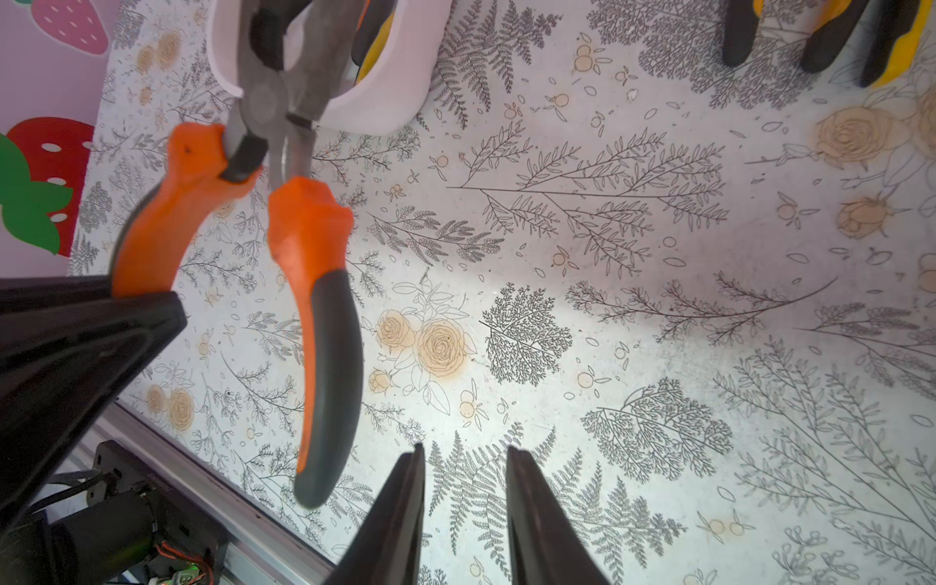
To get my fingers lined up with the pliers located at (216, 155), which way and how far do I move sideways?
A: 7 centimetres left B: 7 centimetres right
A: 7 centimetres left
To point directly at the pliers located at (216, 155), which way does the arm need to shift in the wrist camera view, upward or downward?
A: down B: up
B: up
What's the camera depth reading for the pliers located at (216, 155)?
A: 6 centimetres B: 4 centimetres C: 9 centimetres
C: 9 centimetres
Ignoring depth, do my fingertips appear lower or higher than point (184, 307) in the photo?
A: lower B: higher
A: lower
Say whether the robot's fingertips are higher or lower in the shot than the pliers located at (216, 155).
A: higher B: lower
B: lower
